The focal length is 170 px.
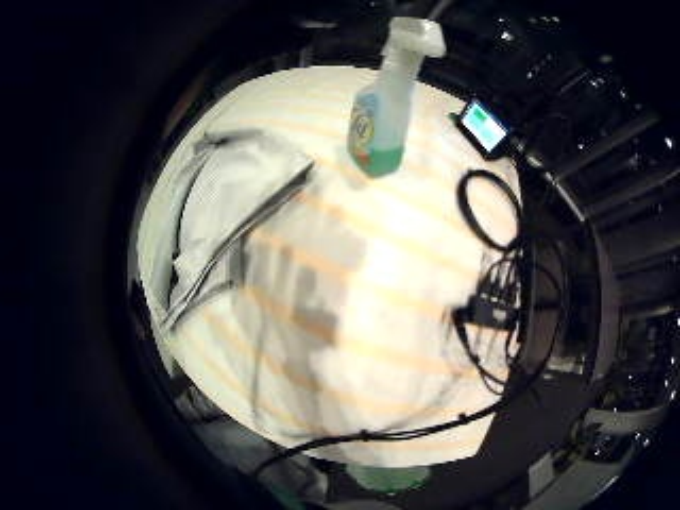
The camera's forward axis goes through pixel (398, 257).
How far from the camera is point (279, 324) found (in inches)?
5.93

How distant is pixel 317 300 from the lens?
16.9 centimetres

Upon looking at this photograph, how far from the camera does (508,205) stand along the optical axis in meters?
0.278

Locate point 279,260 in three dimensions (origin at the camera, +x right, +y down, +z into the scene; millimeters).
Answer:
(-135, 4, 167)

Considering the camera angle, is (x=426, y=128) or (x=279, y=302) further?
(x=426, y=128)

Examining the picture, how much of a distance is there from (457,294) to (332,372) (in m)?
0.176

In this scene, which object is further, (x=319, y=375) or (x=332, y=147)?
(x=332, y=147)

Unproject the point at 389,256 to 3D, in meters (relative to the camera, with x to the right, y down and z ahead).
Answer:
(-0.010, -0.001, 0.199)

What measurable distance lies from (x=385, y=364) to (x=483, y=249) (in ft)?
0.660

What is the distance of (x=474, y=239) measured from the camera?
237 millimetres

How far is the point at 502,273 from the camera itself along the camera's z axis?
0.243 meters

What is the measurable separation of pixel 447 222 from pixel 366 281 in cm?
13.4

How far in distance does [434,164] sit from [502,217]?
0.147 meters

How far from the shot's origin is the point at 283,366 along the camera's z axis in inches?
5.44

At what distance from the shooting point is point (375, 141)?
165 mm

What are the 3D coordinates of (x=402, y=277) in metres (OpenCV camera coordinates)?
(0.004, 0.023, 0.198)

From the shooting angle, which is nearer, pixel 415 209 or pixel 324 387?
pixel 324 387

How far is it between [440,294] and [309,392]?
0.648 ft

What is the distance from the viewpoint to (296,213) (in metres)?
0.185

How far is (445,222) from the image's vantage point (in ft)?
0.756

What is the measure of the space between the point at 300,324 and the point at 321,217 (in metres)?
0.124
